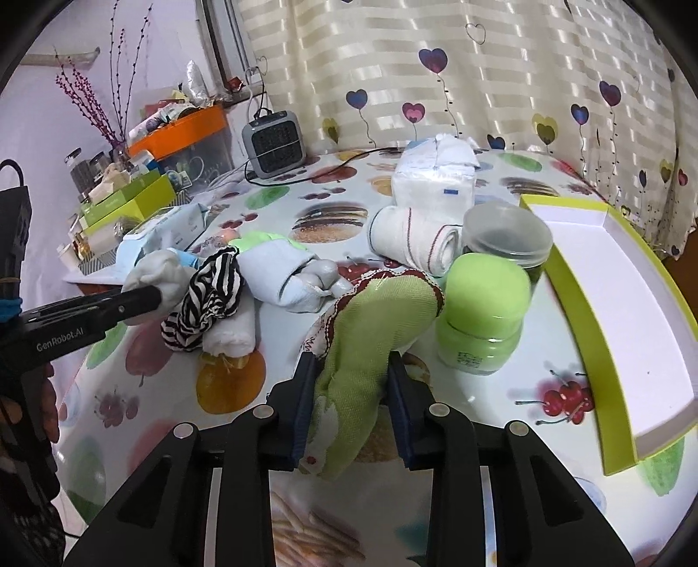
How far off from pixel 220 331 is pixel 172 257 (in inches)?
2.61

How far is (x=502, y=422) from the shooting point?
12.4 cm

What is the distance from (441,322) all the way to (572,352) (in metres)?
0.113

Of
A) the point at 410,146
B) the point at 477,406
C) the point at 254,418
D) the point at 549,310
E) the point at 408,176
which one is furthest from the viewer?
the point at 410,146

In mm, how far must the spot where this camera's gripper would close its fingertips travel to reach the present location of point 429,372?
61

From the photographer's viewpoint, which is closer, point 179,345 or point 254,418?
point 254,418

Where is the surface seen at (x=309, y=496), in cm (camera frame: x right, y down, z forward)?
(-2.1, 11.2, 11.6)

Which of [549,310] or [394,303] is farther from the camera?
[549,310]

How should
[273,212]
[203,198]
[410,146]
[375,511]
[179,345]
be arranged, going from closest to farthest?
[375,511]
[179,345]
[410,146]
[273,212]
[203,198]

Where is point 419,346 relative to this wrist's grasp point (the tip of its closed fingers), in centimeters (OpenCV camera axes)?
(4.7, 0.0, 4.6)

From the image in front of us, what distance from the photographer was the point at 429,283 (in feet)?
0.437

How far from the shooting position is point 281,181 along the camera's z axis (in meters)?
0.477

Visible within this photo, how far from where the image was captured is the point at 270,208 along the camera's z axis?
1.257ft

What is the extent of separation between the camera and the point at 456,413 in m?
0.073

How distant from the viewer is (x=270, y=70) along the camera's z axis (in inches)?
16.17

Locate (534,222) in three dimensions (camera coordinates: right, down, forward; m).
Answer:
(0.136, -0.051, 0.156)

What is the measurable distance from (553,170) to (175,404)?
633mm

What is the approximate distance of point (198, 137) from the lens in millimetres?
504

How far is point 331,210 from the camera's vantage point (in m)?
0.336

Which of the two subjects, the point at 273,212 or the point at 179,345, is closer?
the point at 179,345

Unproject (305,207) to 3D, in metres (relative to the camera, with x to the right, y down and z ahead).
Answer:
(-0.059, -0.118, 0.358)

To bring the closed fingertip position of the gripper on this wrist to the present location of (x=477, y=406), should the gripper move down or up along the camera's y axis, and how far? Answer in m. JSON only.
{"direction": "down", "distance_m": 0.031}

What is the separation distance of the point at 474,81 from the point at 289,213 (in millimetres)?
468

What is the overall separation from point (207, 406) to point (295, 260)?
0.129 metres

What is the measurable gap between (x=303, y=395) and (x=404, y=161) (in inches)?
10.14

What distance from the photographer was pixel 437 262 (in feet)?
0.635

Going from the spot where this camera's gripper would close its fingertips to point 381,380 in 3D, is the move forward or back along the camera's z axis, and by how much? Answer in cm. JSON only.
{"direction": "back", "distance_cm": 2.5}
